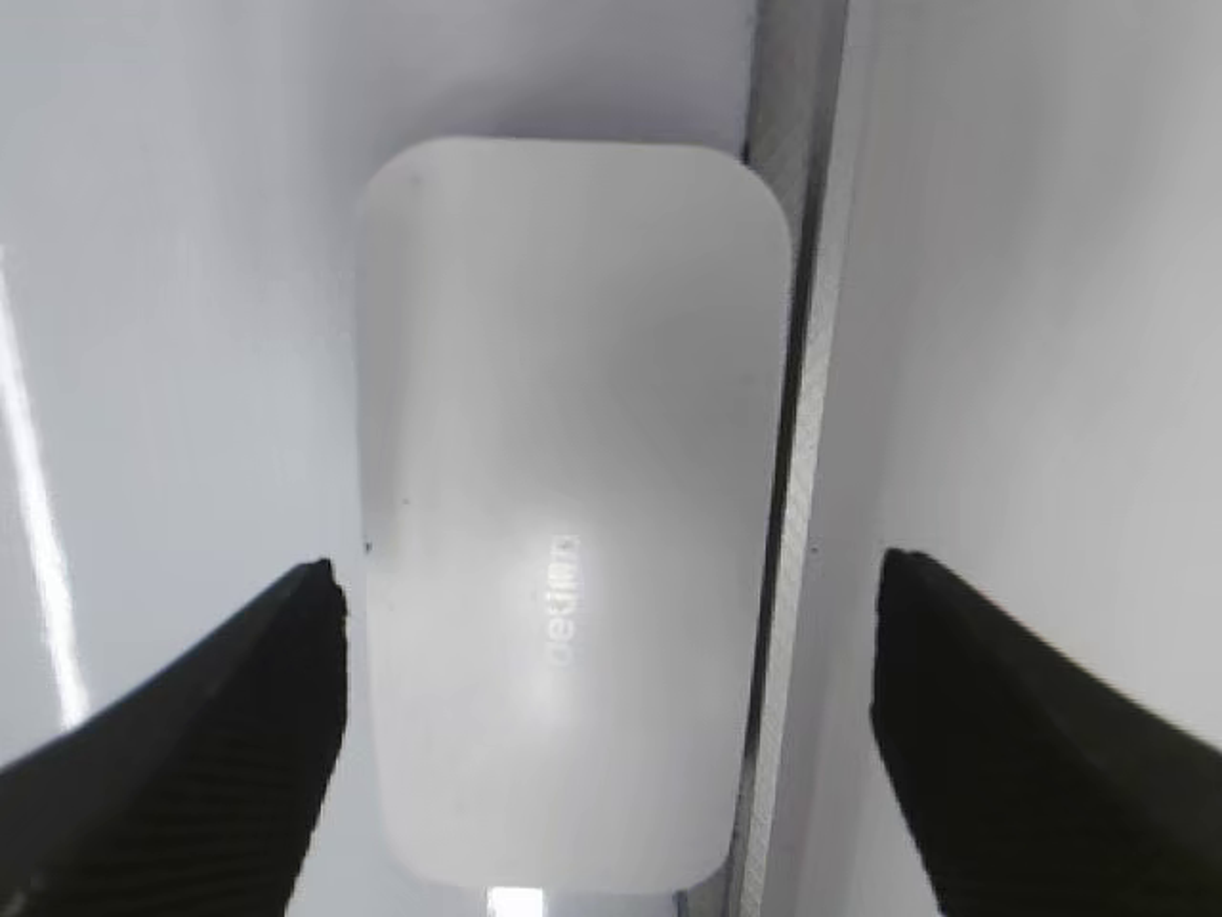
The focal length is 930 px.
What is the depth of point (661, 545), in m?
0.147
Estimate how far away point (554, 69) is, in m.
0.158
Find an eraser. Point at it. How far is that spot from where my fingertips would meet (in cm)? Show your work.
Where the fingertips would meet: at (606, 620), depth ≈ 12.1 cm
Eraser: at (573, 514), depth ≈ 14.5 cm
Ahead = object depth - fingertip depth = 14.5 - 12.1 = 2.4 cm
Right of the fingertips ≈ -0.5 cm
Down from the fingertips ≈ -1.1 cm
Total distance = √(ahead² + right² + down²) = √(2.4² + (-0.5)² + (-1.1)²) = 2.7 cm
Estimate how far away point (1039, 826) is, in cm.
8.1
